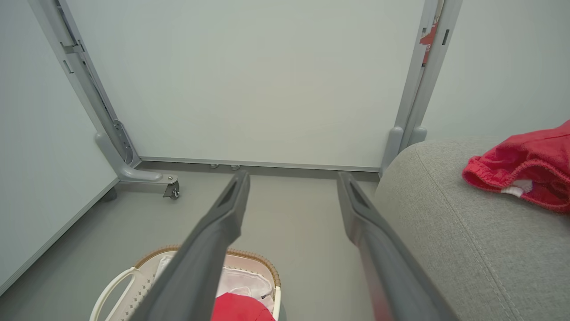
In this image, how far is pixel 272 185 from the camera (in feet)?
2.659

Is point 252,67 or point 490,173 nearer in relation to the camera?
point 490,173

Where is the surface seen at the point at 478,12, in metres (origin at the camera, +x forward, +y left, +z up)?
(0.483, -0.452, 0.341)

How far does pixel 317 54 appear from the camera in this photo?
58.0 centimetres

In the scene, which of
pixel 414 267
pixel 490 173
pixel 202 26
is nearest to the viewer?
pixel 414 267

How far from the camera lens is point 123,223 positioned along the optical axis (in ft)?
2.286

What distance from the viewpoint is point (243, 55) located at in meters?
0.603

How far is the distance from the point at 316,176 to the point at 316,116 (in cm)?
25.9

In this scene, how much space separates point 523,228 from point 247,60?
63.6 centimetres

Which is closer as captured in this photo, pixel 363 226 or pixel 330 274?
pixel 363 226

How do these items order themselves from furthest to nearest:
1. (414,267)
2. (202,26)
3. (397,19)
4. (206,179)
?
1. (206,179)
2. (202,26)
3. (397,19)
4. (414,267)

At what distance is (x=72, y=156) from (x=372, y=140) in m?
0.889

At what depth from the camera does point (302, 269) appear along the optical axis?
1.805ft

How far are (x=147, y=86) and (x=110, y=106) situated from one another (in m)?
0.183

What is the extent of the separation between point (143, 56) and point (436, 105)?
868 millimetres

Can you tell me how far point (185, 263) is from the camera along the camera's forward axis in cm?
6.4

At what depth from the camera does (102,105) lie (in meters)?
0.718

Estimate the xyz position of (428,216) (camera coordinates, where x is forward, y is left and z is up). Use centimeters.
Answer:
(30.3, -20.3, -8.0)

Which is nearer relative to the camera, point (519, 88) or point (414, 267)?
point (414, 267)

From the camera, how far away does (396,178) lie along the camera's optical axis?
1.330 feet

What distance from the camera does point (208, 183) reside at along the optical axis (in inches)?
32.94

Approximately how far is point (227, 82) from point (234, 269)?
0.506 m

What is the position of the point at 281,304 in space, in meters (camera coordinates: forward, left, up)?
(0.484, 0.006, -0.326)
